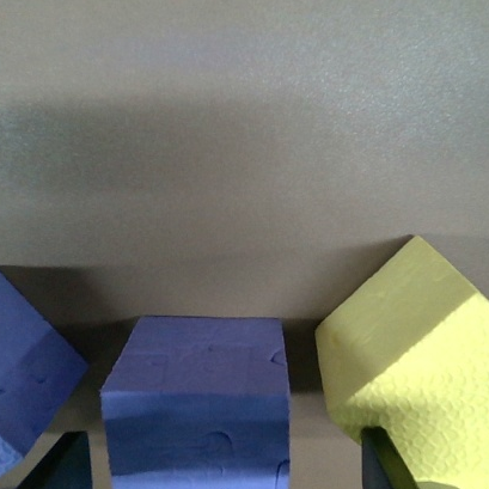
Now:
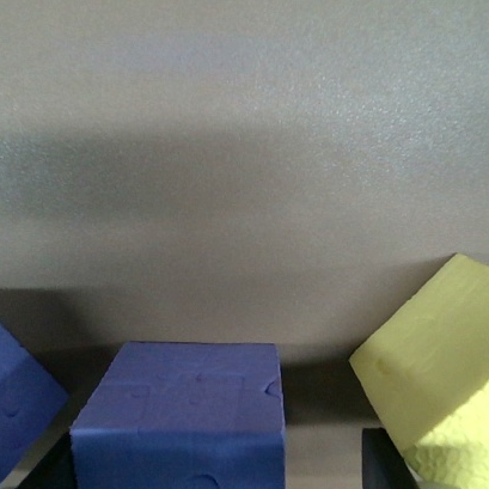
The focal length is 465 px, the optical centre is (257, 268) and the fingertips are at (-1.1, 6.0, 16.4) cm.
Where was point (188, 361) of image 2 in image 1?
[200, 333]
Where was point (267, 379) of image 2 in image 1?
[272, 349]
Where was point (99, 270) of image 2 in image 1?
[117, 250]
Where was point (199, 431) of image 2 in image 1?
[214, 394]
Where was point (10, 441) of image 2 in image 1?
[41, 404]
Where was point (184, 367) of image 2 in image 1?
[197, 339]
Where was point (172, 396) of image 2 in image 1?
[188, 364]
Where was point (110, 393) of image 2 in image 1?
[132, 361]
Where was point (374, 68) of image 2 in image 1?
[373, 64]
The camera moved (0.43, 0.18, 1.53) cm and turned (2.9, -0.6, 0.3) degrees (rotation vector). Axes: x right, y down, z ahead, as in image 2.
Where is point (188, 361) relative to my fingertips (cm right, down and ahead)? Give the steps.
Same point in image 1: (200, 333)
Lens distortion: small
Without the rotation = (200, 333) rotated by (-2.9, 0.6, -0.3) degrees = (205, 357)
Parallax in x = 205 - 188 = 17 px
Pixels from centre = 205 - 257 = -52 px
Depth = (focal length * move right - pixels from centre * move ahead) / parallax = (465 * 0.43 - (-52) * 1.53) / 17 = (199.95 - (-79.56)) / 17 = 279.51 / 17 = 16.4 cm
Right of the camera = (x - centre x) * depth / focal length = (188 - 257) * 16.4 / 465 = -2.4 cm
Down from the camera = (y - centre y) * depth / focal length = (361 - 268) * 16.4 / 465 = 3.3 cm
Offset = (right, down, depth) - fingertips = (-2.4, 3.3, 16.4) - (-1.1, 6.0, 16.4) = (-1.3, -2.7, 0.0) cm
Is that point where the fingertips would close? no
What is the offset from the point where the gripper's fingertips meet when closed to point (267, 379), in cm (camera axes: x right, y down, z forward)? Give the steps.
Same point in image 1: (272, 349)
Lens distortion: small
Without the rotation = (272, 349) rotated by (-2.9, 0.6, -0.3) degrees = (278, 373)
Parallax in x = 278 - 267 = 11 px
Pixels from centre = 278 - 257 = 21 px
Depth = (focal length * move right - pixels from centre * move ahead) / parallax = (465 * 0.43 - 21 * 1.53) / 11 = (199.95 - 32.13) / 11 = 167.82 / 11 = 15.3 cm
Right of the camera = (x - centre x) * depth / focal length = (267 - 257) * 15.3 / 465 = 0.3 cm
Down from the camera = (y - centre y) * depth / focal length = (379 - 268) * 15.3 / 465 = 3.7 cm
Offset = (right, down, depth) - fingertips = (0.3, 3.7, 15.3) - (-1.1, 6.0, 16.4) = (1.4, -2.3, -1.1) cm
Is that point where the fingertips would close? no
